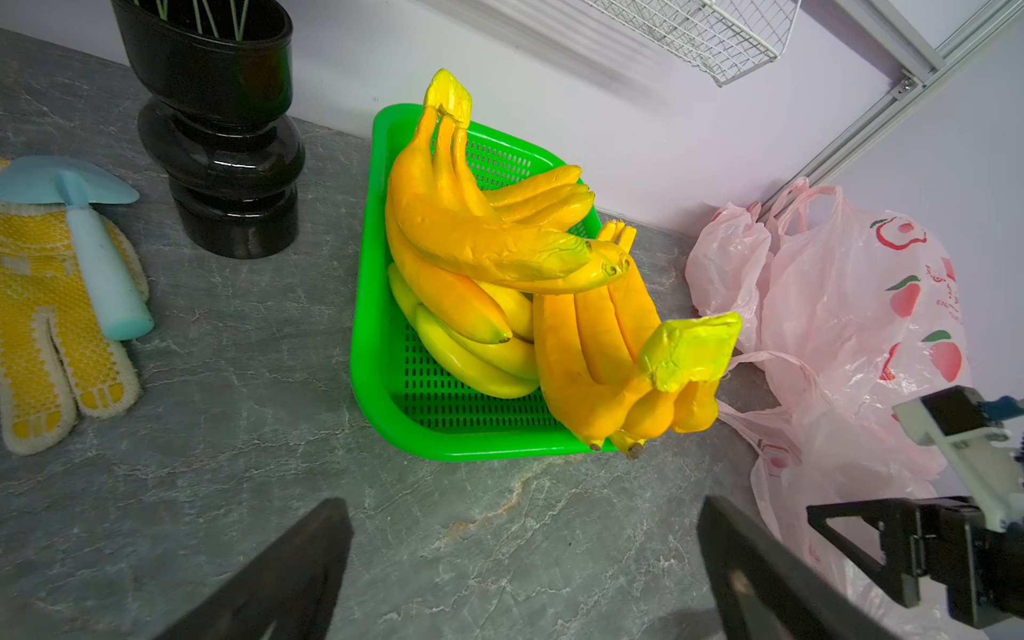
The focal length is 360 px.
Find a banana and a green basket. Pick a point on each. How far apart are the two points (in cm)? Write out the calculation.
Banana: pixel (481, 376), depth ≈ 30.8 cm
Green basket: pixel (428, 414), depth ≈ 32.6 cm
Gap in the image plane ≈ 6.1 cm
Depth gap = 32.6 − 30.8 = 1.8 cm
Straight-line distance = √(gap in the image plane² + depth gap²) = √(6.1² + 1.8²) = 6.4 cm
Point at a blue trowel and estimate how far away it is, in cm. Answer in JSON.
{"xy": [108, 285], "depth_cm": 25.0}
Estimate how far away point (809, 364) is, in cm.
52.2
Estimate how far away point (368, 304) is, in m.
0.253
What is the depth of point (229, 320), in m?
0.302
